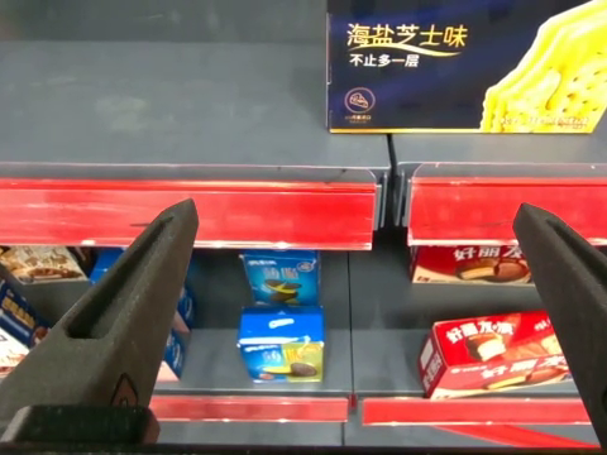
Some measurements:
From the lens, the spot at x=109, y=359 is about 2.9 in away.
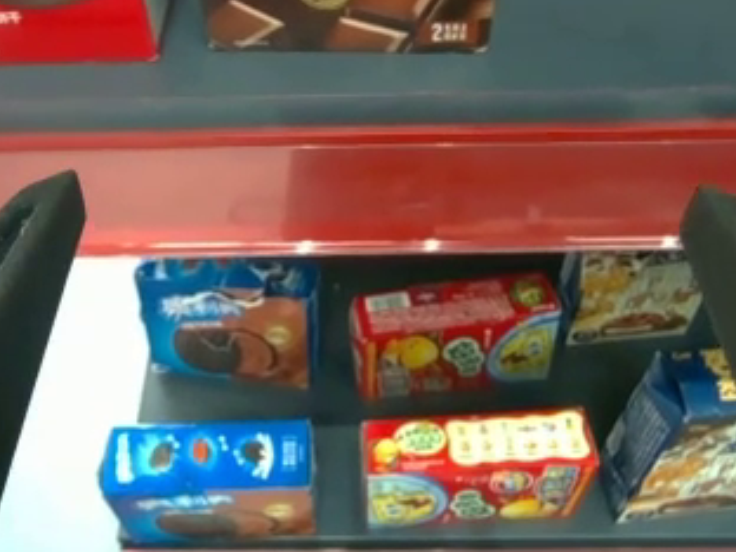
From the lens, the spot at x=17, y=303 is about 4.0 in away.
